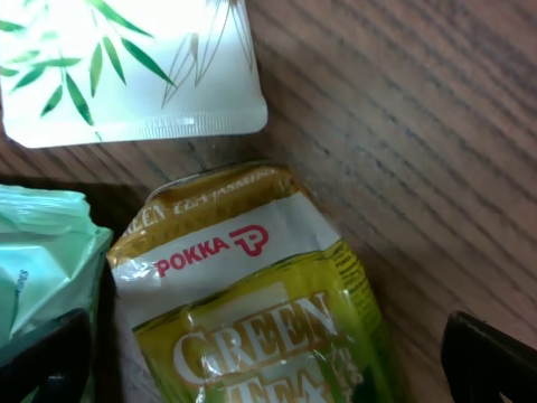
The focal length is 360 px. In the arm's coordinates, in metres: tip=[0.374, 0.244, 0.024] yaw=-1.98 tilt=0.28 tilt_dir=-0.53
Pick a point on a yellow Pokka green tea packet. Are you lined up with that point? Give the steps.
Yellow Pokka green tea packet: at (252, 311)
Where the gripper would land: (264, 333)
Gap right in the picture ≈ -0.003 m
Gap up in the picture ≈ 0.007 m
Picture right, in the arm's axes = (cos(yaw), sin(yaw)) = (cos(-1.98), sin(-1.98)) = (-0.398, -0.917)
Picture up, in the arm's axes = (-sin(yaw), cos(yaw)) = (0.917, -0.398)
Move = gap right × picture right + gap up × picture up = -0.003 × (-0.398, -0.917) + 0.007 × (0.917, -0.398) = (0.008, 0.000) m
Goal = tip + move = (0.374, 0.244) + (0.008, 0.000) = (0.382, 0.244) m
Distance to move = √(0.008² + 0.000²) = 0.008 m
Lined up (within 0.02 m)? 0.008 < 0.02, so yes
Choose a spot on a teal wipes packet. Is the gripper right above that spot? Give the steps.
Teal wipes packet: at (8, 242)
Where the gripper would land: (264, 333)
Gap right in the picture ≈ -0.066 m
Gap up in the picture ≈ 0.024 m
Picture right, in the arm's axes = (cos(yaw), sin(yaw)) = (cos(-1.98), sin(-1.98)) = (-0.398, -0.917)
Picture up, in the arm's axes = (-sin(yaw), cos(yaw)) = (0.917, -0.398)
Move = gap right × picture right + gap up × picture up = -0.066 × (-0.398, -0.917) + 0.024 × (0.917, -0.398) = (0.048, 0.051) m
Goal = tip + move = (0.374, 0.244) + (0.048, 0.051) = (0.422, 0.295) m
Distance to move = √(0.048² + 0.051²) = 0.070 m
Lined up (within 0.02 m)? 0.070 ≥ 0.02, so no
